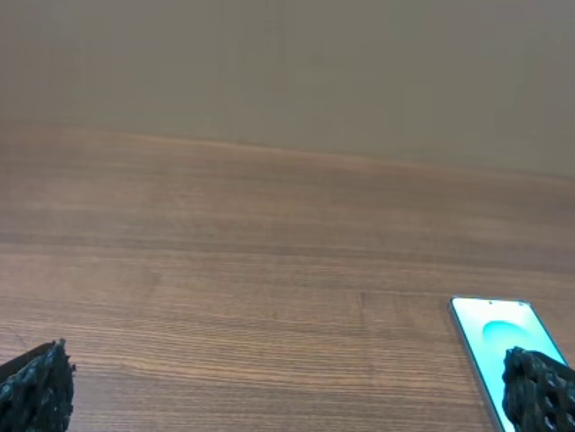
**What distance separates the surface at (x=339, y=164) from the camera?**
about 23.8 in

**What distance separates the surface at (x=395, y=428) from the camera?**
about 11.1 in

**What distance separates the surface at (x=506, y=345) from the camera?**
about 13.5 in

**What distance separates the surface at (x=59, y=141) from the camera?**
about 22.7 in

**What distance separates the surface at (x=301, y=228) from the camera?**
about 18.3 in

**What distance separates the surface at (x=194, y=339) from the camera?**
about 12.9 in

